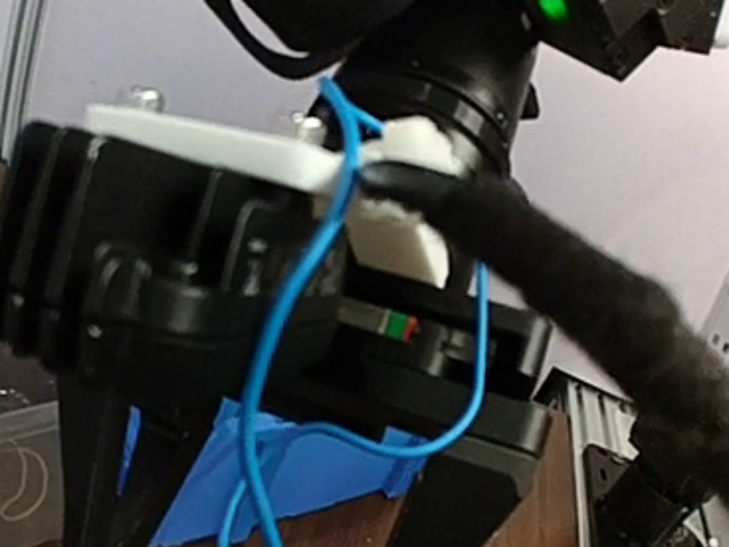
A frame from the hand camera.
How much farther from the camera is pixel <151, 4> than pixel <226, 359>? Answer: 0.580 meters.
Depth-wise, which is further back, pixel <185, 427> or pixel <642, 256>? Answer: Pixel <642, 256>.
Now determine: pixel <296, 106> or pixel <74, 508>, which is farther from the camera? Answer: Pixel <296, 106>.
Is the gap between the camera and pixel <26, 197> smaller than 0.05 meters? (Y/N) Answer: N.
Please give distance of pixel <74, 508> from pixel <185, 427>. Answer: 0.044 meters.
How far from pixel <642, 256> is pixel <296, 106>? Answer: 0.390 meters.
What's the as-the-crow-flies distance from pixel <226, 359> to pixel <151, 4>? Answer: 0.685 meters.
